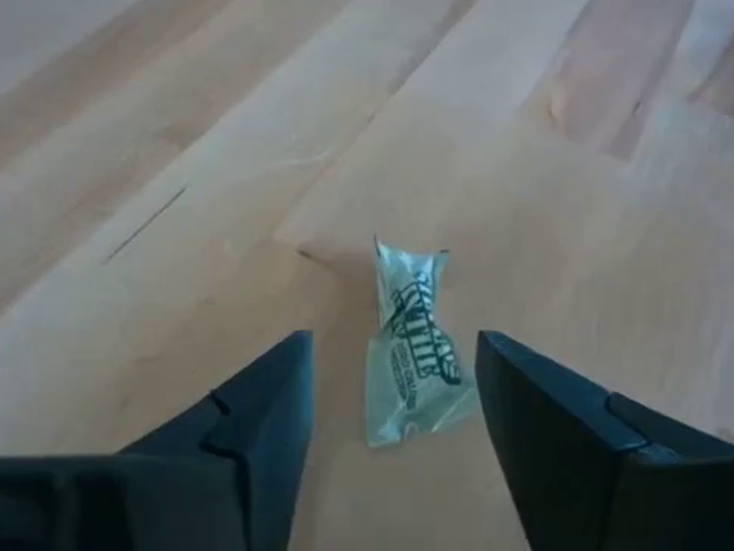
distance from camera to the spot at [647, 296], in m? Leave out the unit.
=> 0.15
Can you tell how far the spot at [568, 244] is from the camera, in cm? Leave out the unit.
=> 16
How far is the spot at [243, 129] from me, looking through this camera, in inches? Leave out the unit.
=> 7
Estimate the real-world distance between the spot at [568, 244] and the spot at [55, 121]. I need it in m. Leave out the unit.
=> 0.18
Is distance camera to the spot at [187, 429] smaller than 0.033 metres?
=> no
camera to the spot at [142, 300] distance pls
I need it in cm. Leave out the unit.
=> 14
